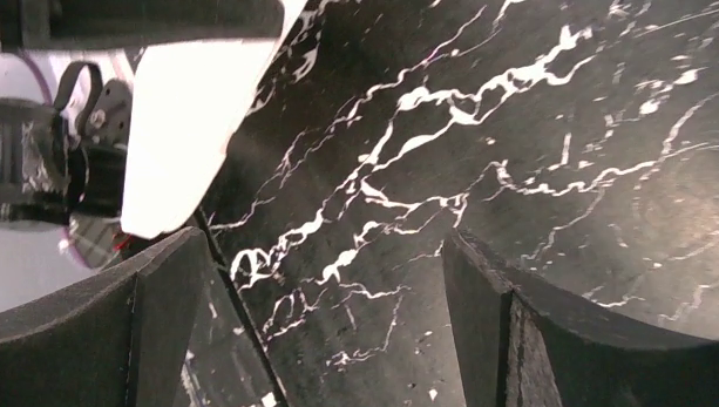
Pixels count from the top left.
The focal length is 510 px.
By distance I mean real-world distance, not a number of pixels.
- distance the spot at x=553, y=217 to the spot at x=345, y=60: 170 millimetres.
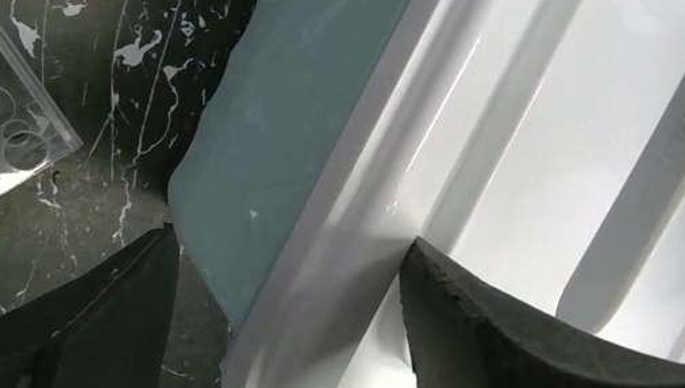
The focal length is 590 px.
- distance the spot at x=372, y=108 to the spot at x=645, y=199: 107 millimetres.
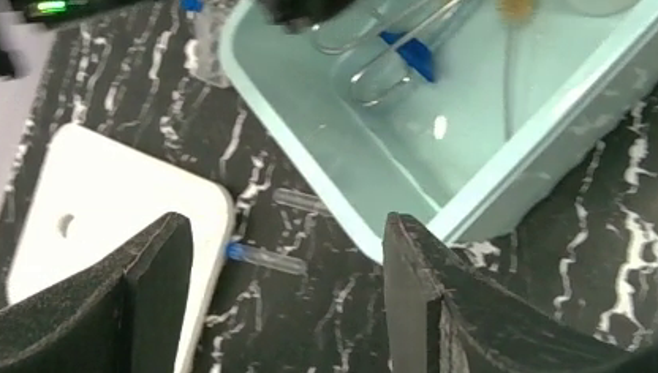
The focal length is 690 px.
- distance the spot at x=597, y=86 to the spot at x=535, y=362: 273 millimetres.
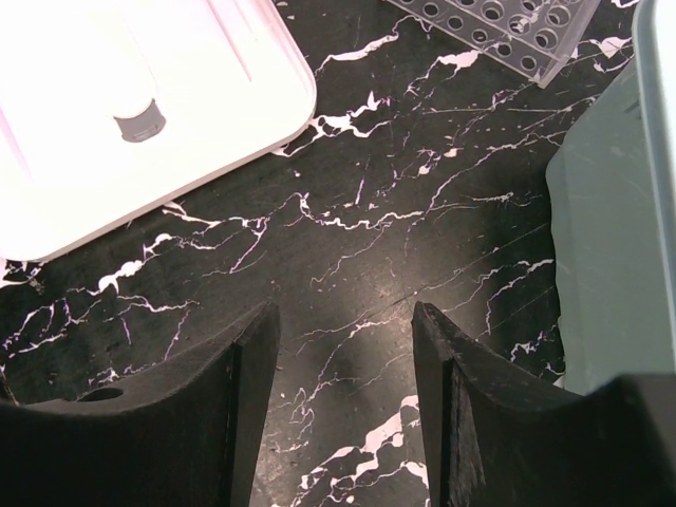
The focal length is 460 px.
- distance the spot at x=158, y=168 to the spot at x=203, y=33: 97 millimetres.
